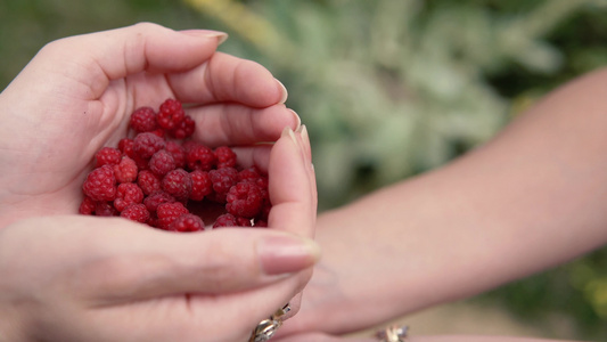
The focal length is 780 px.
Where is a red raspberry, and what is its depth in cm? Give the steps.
Location: (244, 200)
Endpoints: (226, 209), (260, 192)
Size in pixels = sqrt((260 - 226)^2 + (209 - 192)^2) = 38 px
Physical size ≈ 1.3 cm
Distance = focal length * physical size / size in pixels = 780 * 1.3 / 38 = 26.7 cm
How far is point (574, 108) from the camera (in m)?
0.318
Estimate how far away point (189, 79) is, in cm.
28.9
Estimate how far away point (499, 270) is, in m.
0.310
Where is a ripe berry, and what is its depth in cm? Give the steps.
Location: (187, 224)
Endpoints: (169, 226), (203, 222)
Size in pixels = sqrt((203 - 169)^2 + (226 - 222)^2) = 34 px
Physical size ≈ 1.1 cm
Distance = focal length * physical size / size in pixels = 780 * 1.1 / 34 = 25.2 cm
